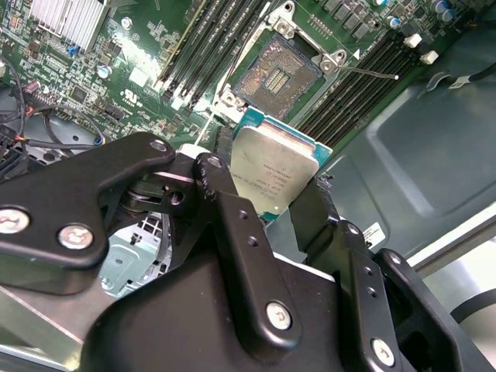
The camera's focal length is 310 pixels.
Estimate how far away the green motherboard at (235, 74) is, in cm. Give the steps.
Physical span ~ 33.7 cm
Endpoints: (20, 74), (420, 74)
Apparent span = 420 - 20 = 400 px
Distance = focal length * physical span / apparent span = 310 * 33.7 / 400 = 26.1 cm
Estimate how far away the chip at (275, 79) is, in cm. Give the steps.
Physical span ~ 4.9 cm
Endpoints: (254, 62), (299, 98)
Apparent span = sqrt((299 - 254)**2 + (98 - 62)**2) = 58 px
Distance = focal length * physical span / apparent span = 310 * 4.9 / 58 = 26.2 cm
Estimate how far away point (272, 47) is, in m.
0.24
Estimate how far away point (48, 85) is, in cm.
26.4
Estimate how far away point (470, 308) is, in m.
0.30
